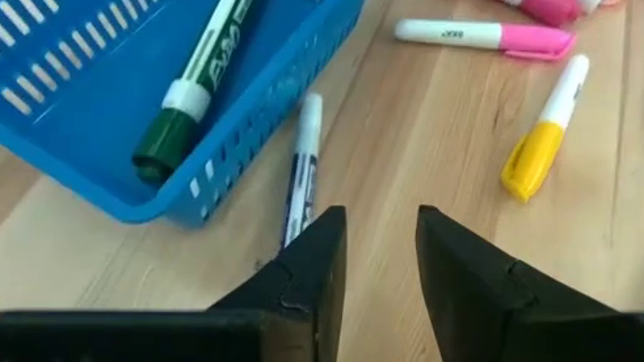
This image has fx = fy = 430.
Which side of the green marker @ (x=168, y=140), left or right in the camera view, faces away from the yellow marker @ (x=535, y=150)? left
If you cut the photo vertically between the yellow marker @ (x=535, y=150) and the green marker @ (x=168, y=140), would the green marker @ (x=168, y=140) be on the right-hand piece? no
